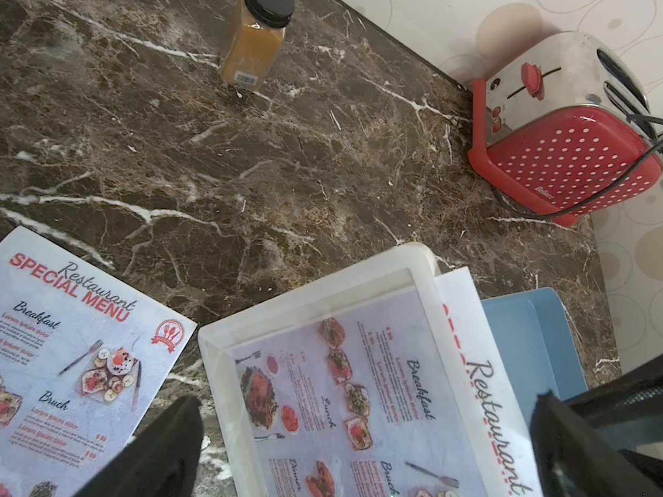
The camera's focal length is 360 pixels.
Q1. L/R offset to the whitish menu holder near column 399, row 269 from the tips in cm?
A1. Right 1.7 centimetres.

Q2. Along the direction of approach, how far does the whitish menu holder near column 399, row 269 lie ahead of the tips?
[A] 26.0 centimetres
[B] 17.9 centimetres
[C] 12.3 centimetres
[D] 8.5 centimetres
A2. D

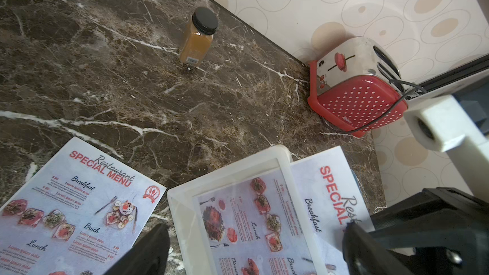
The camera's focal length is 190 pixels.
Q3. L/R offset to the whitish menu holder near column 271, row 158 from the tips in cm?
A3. Right 1.6 centimetres.

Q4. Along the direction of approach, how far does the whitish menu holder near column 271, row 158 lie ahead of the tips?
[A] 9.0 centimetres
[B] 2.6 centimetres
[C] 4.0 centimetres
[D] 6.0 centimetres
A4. A

